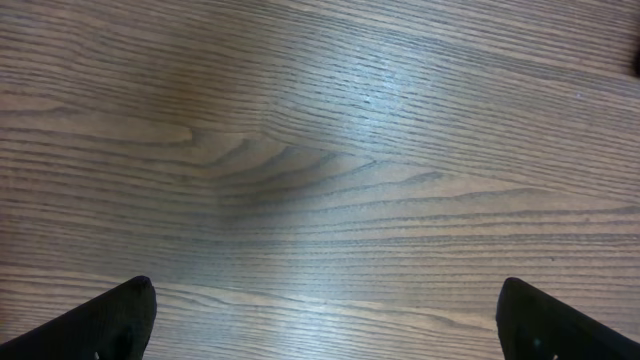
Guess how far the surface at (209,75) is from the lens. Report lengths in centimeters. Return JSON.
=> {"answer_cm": 21.8}
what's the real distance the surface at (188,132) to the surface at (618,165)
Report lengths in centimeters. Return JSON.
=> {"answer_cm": 34.2}
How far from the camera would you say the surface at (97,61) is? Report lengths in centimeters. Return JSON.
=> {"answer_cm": 20.9}
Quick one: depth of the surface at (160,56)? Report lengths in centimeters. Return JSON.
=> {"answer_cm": 21.2}
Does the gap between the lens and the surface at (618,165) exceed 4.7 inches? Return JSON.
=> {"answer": true}
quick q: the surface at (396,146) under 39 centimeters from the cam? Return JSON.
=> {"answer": true}
